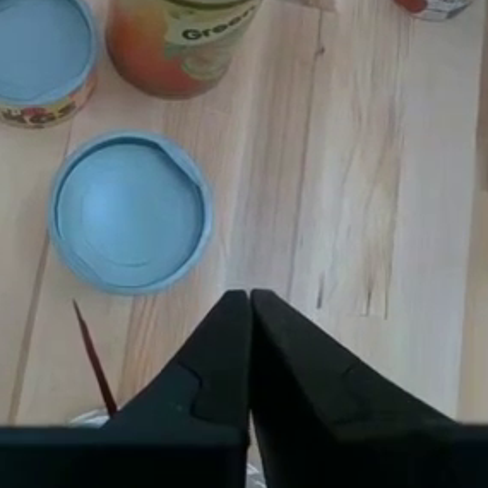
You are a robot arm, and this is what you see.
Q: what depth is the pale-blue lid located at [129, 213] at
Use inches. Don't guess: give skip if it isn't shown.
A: 8.9 inches
